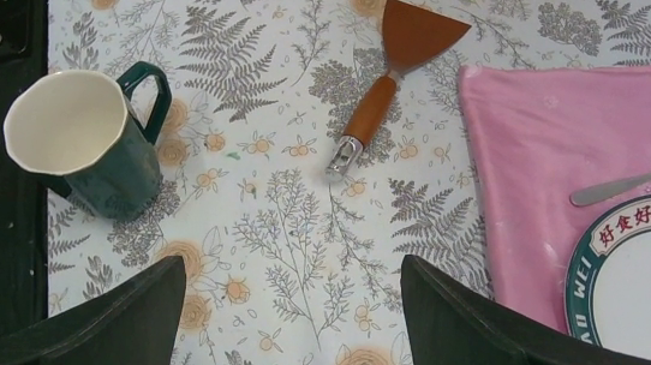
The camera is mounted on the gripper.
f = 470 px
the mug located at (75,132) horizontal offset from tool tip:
Left by 15.3 cm
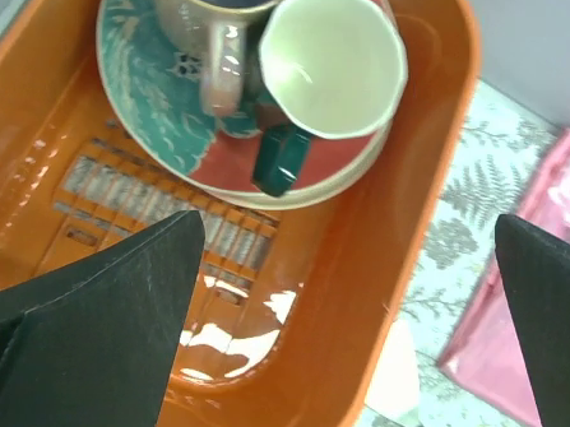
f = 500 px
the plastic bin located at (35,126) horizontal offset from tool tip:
Left by 22.2 cm
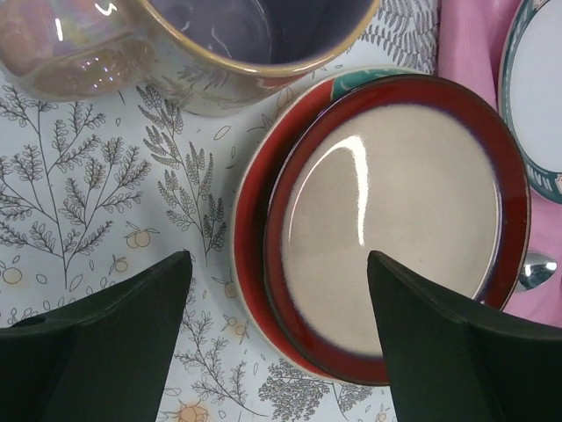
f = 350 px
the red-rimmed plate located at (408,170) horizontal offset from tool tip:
Right by 8.6 cm
